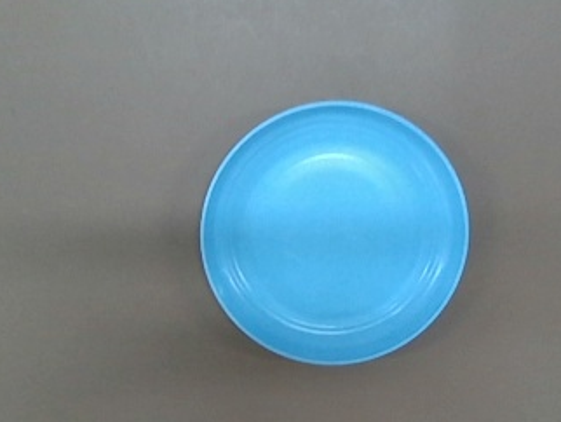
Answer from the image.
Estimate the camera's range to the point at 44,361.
Around 534mm.
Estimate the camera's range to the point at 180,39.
Around 496mm.
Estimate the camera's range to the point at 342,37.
Around 497mm.
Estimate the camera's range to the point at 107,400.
Around 540mm.
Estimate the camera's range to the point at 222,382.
Around 538mm.
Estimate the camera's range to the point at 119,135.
Around 507mm.
